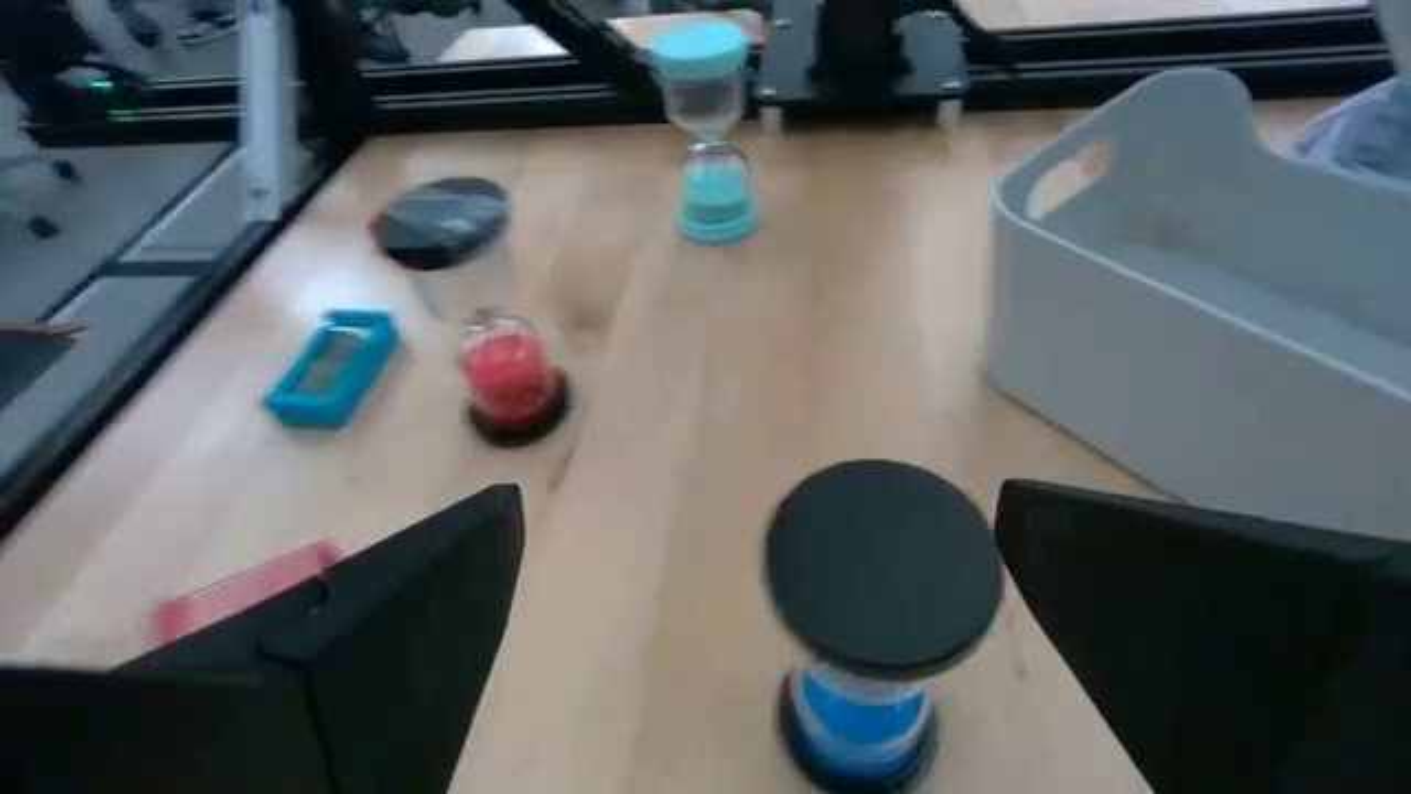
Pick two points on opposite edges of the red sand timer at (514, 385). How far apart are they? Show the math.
Actual size: about 5.3 cm
Opposite edges: (514, 316), (514, 444)
Size in the image = 444 - 316 = 128 px
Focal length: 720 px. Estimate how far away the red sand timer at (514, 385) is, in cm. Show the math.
Distance = focal length * actual size / size in the image = 720 * 5.3 / 128 = 29.8 cm
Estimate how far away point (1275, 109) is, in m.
0.41
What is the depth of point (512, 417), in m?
0.29
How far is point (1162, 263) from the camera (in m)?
0.33
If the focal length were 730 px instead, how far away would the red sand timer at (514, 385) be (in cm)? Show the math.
Distance = focal length * actual size / size in the image = 730 * 5.3 / 128 = 30.2 cm
